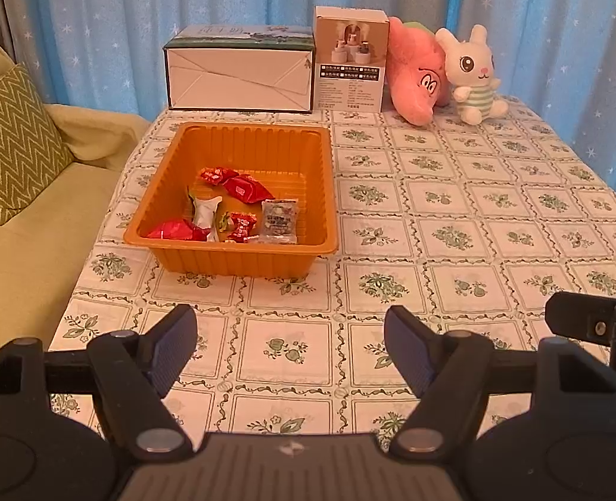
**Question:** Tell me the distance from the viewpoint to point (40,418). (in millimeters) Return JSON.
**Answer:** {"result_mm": 61}

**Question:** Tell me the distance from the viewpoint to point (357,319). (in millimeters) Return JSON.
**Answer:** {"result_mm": 445}

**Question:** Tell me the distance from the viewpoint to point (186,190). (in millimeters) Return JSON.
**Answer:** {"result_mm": 569}

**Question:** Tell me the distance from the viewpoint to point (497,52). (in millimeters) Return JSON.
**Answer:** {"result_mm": 908}

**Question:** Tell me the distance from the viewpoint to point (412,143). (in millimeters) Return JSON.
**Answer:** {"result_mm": 729}

